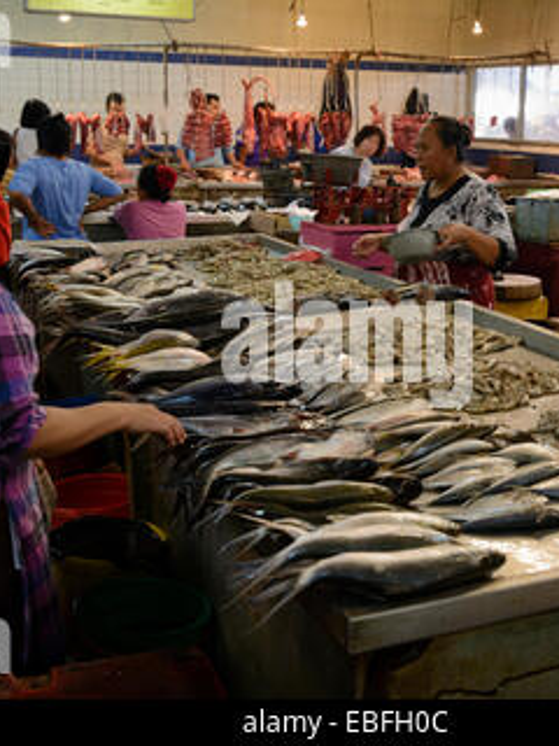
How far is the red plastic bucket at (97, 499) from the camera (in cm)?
414.8
